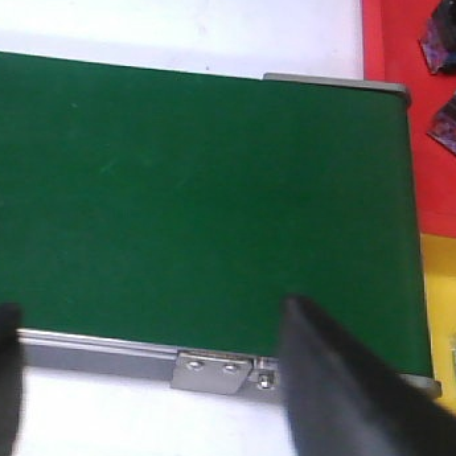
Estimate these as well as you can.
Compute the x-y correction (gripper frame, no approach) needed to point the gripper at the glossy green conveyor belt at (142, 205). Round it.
1 centimetre left; 5 centimetres down

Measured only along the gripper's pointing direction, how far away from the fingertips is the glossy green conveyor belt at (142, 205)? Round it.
19 centimetres

